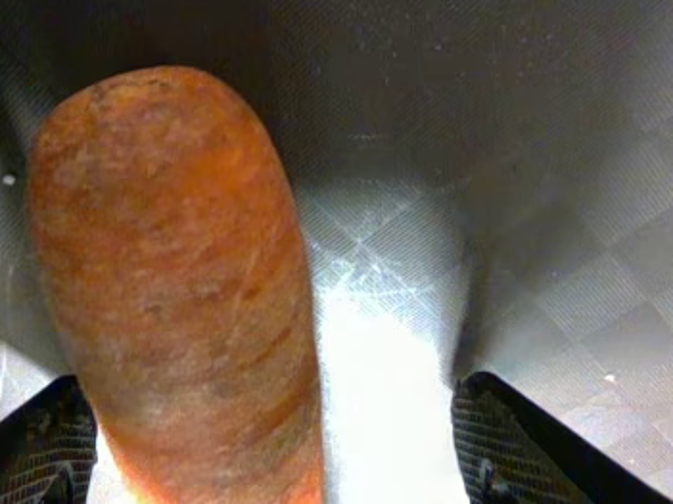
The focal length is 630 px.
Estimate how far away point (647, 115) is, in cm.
8.3
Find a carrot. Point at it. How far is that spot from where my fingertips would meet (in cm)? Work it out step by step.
Where the fingertips would meet: pixel (269, 407), depth ≈ 9.5 cm
Carrot: pixel (165, 227), depth ≈ 6.2 cm
Forward = object depth - fingertip depth = 6.2 - 9.5 = -3.3 cm
Right of the fingertips ≈ -1.0 cm
Down from the fingertips ≈ -3.0 cm
Straight-line distance = √(forward² + right² + down²) = √((-3.3)² + (-1.0)² + (-3.0)²) = 4.6 cm
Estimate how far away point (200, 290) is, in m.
0.065
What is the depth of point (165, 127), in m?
0.060
